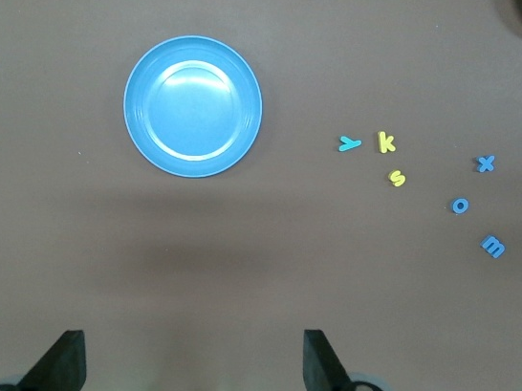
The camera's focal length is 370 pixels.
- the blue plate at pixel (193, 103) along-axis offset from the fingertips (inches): 15.6
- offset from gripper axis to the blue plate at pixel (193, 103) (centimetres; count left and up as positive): (2.8, 16.7)
